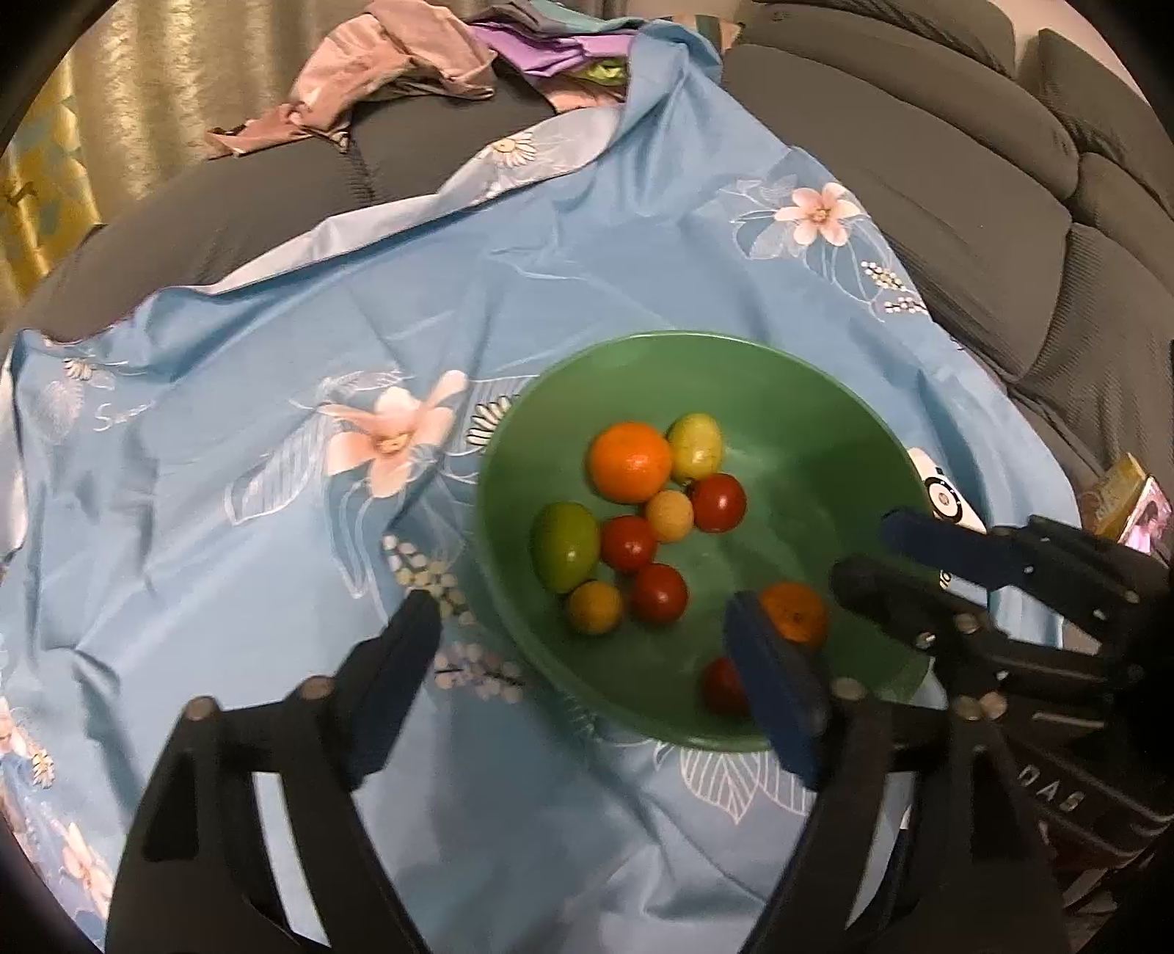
Not the length, the width: how wide is the orange located at (629, 459) (inches)? Answer: 1.8
The cloth located at (210, 405) — depth (inches)? Answer: 11.6
Estimate how far the green bowl located at (821, 468) lies from the red cherry tomato located at (719, 498) in the physical scene. Give it in inches. Answer: 2.7
Give the 3D distance separating the orange located at (629, 459) and the cloth located at (210, 405). Give it in inches. Answer: 14.7
